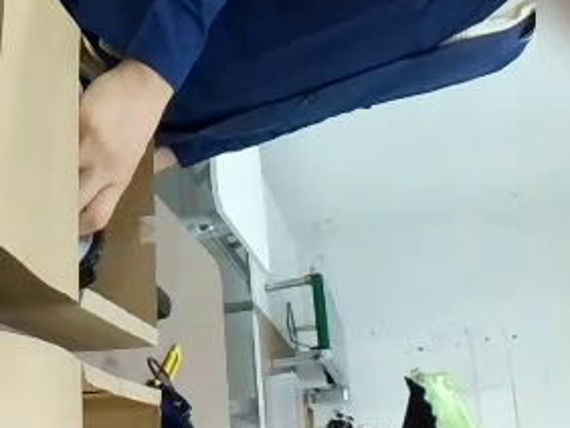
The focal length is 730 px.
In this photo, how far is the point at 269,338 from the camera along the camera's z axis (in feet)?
8.491

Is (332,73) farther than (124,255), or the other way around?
(332,73)

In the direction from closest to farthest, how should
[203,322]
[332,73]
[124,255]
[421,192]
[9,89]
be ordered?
1. [9,89]
2. [124,255]
3. [332,73]
4. [203,322]
5. [421,192]

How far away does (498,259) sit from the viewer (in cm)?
406.7

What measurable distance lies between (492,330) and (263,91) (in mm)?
3369

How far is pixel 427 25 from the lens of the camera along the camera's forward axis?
790 millimetres

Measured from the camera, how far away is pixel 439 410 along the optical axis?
0.129 meters

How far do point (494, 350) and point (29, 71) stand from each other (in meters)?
3.750

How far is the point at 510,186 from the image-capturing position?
4071 mm

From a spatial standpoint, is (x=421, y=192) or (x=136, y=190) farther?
(x=421, y=192)

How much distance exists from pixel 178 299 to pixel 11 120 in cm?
69.4

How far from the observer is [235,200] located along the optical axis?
1.926 metres

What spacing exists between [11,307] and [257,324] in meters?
1.975

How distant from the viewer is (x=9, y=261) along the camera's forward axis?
0.520 m

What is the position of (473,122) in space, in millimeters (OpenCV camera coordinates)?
(979, -465, 3676)

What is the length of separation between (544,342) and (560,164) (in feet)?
3.175

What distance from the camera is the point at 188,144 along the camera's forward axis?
90.3 cm

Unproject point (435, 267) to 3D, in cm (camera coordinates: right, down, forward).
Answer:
(86.9, 30.2, 414.8)

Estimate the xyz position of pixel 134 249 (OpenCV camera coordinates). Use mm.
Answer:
(-149, 35, 719)

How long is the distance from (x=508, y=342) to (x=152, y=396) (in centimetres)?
352.3

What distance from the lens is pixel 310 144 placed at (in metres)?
3.847

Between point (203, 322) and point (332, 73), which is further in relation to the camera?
point (203, 322)

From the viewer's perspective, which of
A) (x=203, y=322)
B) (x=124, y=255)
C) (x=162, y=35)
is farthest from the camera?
(x=203, y=322)
